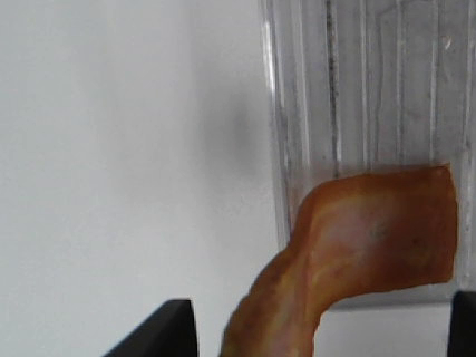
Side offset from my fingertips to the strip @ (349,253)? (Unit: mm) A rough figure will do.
11 millimeters right or so.
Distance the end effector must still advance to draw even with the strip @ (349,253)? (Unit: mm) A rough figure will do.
Approx. 64 millimeters.
